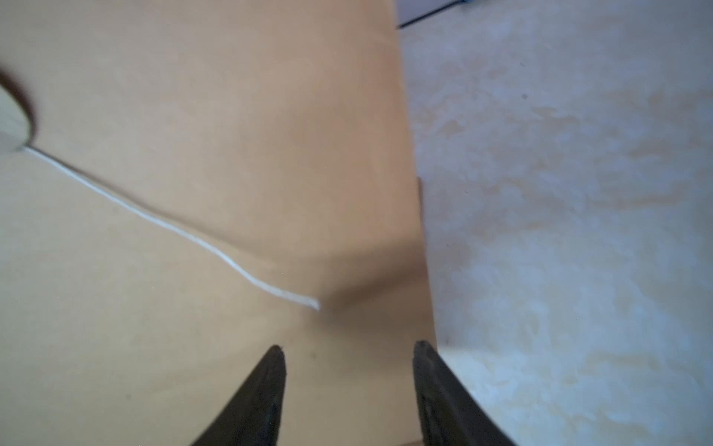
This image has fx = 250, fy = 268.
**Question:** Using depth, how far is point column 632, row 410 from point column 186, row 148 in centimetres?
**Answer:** roughly 38.0 cm

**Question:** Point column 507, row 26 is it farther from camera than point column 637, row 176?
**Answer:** yes

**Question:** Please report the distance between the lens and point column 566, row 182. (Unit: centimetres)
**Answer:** roughly 29.0 cm

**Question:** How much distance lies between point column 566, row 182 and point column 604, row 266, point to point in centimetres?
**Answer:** roughly 9.2 cm

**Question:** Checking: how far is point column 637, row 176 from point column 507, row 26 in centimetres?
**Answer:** roughly 27.7 cm

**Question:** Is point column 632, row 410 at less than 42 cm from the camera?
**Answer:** yes

